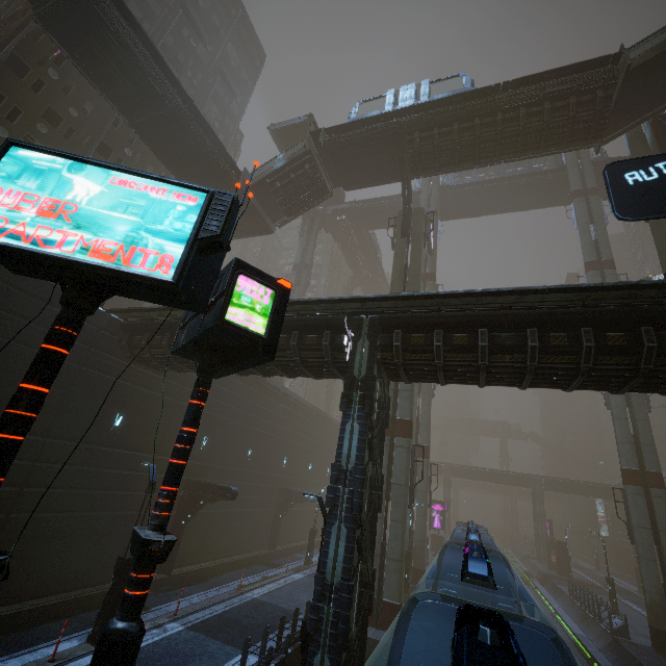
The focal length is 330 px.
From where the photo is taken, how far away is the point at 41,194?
3881 mm

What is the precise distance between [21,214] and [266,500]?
29.7 metres

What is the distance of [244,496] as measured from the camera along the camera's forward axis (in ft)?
85.1

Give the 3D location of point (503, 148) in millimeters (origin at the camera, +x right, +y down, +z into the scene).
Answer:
(11360, -12333, 22234)

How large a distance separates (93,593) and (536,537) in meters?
60.2

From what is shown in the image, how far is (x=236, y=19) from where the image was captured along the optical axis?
4284cm

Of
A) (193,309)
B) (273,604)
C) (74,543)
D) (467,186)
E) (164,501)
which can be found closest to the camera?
(193,309)

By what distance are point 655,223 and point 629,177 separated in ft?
54.2

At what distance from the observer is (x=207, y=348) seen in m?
6.10

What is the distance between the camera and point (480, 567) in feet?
21.6

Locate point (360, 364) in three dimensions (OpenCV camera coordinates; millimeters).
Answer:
(1001, 1152, 12086)

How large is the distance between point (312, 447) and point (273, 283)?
3448 cm

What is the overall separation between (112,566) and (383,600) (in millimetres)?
13555

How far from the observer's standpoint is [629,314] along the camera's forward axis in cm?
911

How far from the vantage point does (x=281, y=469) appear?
31.5 m

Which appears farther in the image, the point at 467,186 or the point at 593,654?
the point at 467,186

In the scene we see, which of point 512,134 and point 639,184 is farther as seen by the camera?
point 512,134

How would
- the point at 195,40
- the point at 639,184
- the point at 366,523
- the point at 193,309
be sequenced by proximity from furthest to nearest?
the point at 195,40 > the point at 366,523 > the point at 639,184 > the point at 193,309

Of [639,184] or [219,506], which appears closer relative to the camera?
[639,184]

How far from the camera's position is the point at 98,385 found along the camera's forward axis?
15.8m

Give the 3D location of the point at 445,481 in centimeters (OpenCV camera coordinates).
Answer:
(1951, 2562, 5753)

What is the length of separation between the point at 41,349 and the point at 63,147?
30.2 metres

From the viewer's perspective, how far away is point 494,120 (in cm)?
2120
